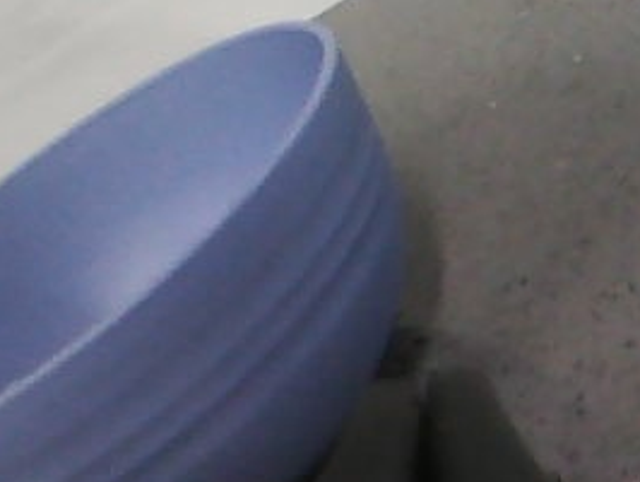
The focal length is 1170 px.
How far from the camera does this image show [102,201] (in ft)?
1.164

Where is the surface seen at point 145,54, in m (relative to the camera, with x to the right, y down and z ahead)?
(-0.088, -0.095, 0.601)

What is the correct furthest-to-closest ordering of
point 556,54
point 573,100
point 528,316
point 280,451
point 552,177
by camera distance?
point 556,54
point 573,100
point 552,177
point 528,316
point 280,451

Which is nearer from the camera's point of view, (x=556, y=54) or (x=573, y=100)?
(x=573, y=100)

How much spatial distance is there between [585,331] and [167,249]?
0.489 feet

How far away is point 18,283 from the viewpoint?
13.66 inches

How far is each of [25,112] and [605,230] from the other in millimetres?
416

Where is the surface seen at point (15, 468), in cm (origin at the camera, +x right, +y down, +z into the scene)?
(-5.2, 3.9, 21.3)

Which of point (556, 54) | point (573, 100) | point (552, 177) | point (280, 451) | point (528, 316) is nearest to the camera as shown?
point (280, 451)

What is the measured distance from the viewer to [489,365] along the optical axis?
262 millimetres

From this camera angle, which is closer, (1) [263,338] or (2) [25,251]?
(1) [263,338]

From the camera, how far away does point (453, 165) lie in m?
0.355

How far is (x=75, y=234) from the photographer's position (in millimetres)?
354

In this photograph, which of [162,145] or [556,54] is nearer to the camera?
[162,145]

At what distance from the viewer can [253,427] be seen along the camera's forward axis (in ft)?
0.749

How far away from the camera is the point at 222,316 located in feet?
0.703

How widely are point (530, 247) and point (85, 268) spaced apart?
0.136 metres

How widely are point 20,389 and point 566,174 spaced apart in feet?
0.522

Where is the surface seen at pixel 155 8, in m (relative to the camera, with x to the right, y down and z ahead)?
(-0.081, -0.115, 0.586)

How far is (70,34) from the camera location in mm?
597

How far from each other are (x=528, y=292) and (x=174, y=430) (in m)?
0.096

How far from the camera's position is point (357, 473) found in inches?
3.69

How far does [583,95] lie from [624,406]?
0.136 m
